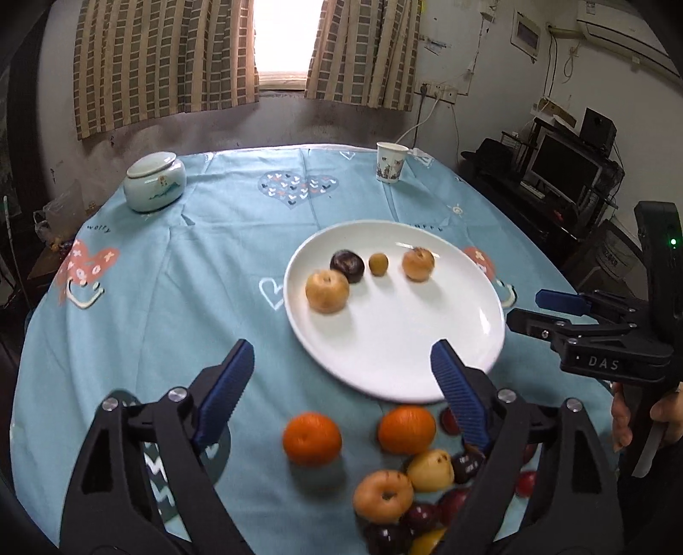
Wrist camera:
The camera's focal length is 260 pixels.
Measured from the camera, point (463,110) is 110.3 cm away.
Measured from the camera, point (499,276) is 36.3 cm away.
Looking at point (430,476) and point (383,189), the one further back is point (383,189).
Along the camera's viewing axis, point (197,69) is 60.4 cm out.
